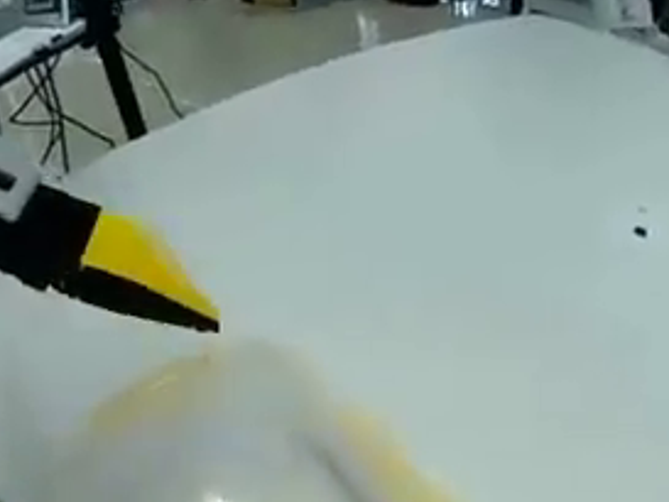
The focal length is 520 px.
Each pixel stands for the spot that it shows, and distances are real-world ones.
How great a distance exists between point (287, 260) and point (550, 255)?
0.185 m

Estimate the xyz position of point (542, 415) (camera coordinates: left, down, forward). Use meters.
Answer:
(-0.109, 0.081, 0.242)

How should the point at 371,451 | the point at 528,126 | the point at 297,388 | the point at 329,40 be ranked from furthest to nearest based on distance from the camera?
the point at 329,40 → the point at 528,126 → the point at 297,388 → the point at 371,451

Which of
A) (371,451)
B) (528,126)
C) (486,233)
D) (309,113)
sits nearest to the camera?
(371,451)

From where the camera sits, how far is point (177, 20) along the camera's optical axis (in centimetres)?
501.9

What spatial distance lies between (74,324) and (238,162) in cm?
23.0

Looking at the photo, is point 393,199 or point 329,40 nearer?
point 393,199

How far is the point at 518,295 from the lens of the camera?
313mm

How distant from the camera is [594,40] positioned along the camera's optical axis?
80.5cm

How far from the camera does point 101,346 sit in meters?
0.316

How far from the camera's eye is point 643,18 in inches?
67.10

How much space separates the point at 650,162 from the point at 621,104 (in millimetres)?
161

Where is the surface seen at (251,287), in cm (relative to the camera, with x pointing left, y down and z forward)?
(5.6, 2.4, 34.4)

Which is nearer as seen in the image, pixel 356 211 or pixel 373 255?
pixel 373 255

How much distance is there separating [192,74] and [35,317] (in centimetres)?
327.3

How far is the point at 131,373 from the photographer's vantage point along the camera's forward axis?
0.968ft

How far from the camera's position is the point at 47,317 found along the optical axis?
349mm

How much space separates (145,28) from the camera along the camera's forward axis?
5.034m

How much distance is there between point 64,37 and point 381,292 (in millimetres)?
524

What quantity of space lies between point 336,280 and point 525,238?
141 mm

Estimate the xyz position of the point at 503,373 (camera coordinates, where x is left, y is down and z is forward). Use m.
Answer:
(-0.093, 0.065, 0.266)

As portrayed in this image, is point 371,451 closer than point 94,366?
Yes

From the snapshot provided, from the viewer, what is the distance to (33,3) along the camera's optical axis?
659 millimetres
